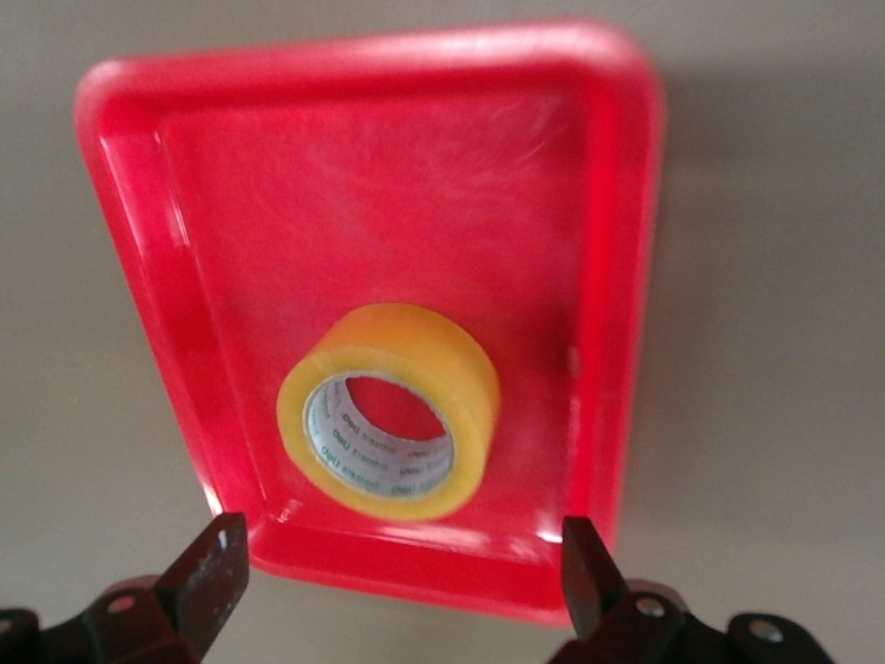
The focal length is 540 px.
<question>the tape, width
Tell me briefly.</question>
<answer>The true width of the tape is 109 mm.</answer>
